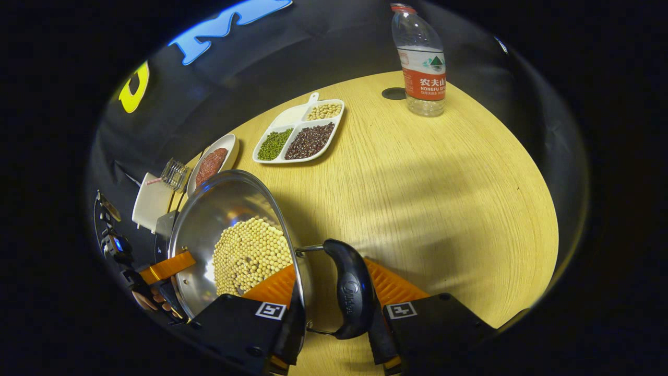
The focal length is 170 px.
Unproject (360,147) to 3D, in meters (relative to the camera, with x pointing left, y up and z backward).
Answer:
(-0.034, 0.068, -0.217)

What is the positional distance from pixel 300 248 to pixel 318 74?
0.46m

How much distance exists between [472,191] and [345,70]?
428 mm

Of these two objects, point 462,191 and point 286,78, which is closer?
point 462,191

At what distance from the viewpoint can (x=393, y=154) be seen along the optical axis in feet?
0.63

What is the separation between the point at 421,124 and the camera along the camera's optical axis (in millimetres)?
201

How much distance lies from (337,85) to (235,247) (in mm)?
458

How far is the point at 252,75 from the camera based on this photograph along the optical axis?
30.9 centimetres

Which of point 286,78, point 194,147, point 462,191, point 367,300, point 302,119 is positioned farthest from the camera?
point 194,147

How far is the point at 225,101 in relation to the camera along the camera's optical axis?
1.175 ft

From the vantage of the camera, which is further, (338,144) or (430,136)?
(338,144)

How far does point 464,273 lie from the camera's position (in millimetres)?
102

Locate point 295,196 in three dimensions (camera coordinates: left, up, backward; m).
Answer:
(0.052, -0.007, -0.214)

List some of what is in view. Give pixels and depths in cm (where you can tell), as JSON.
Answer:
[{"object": "clear plastic bottle", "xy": [422, 68]}, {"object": "white divided tray", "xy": [300, 133], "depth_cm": 26.4}]

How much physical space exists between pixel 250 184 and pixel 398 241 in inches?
6.61

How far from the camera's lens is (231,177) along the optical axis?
0.559ft

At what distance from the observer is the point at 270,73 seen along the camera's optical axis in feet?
1.04

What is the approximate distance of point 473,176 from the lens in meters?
0.14
